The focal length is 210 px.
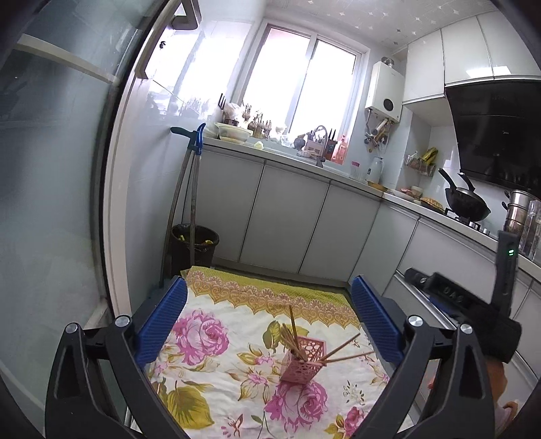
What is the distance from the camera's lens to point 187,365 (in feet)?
1.124

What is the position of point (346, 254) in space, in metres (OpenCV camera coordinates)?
(0.521, 0.235, 1.366)

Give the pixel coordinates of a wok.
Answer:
[467,203]

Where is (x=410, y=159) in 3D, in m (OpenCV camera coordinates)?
(1.136, -0.501, 1.364)

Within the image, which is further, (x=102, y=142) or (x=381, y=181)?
(x=381, y=181)

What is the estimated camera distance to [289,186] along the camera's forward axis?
1185 mm

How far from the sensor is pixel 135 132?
271 millimetres

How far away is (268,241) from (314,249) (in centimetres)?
31.2

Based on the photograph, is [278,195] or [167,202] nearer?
[167,202]

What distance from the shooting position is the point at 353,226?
1.302 m

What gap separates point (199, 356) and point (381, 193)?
131.9 cm

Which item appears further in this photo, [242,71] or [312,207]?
[242,71]

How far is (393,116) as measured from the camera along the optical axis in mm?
1462

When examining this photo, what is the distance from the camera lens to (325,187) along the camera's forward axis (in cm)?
120.7

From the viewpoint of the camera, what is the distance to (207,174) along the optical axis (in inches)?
44.17

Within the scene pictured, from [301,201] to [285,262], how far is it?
0.413 meters

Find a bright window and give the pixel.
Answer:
[304, 81]

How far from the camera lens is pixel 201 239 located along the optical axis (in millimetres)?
1128

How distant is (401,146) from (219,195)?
5.008 ft

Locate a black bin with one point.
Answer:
(194, 243)
